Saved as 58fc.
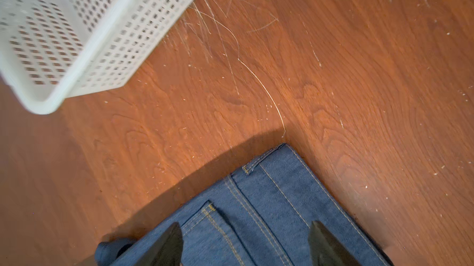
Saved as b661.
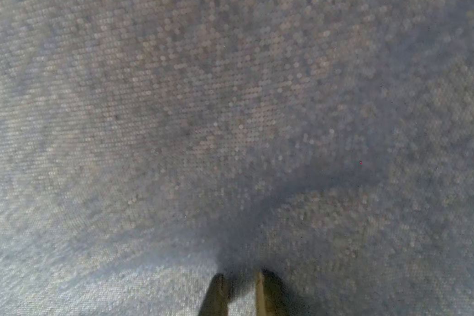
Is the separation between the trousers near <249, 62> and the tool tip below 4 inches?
Yes.

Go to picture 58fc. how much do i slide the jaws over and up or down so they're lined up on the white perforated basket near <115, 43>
Left by 5.6 inches; up by 3.1 inches.

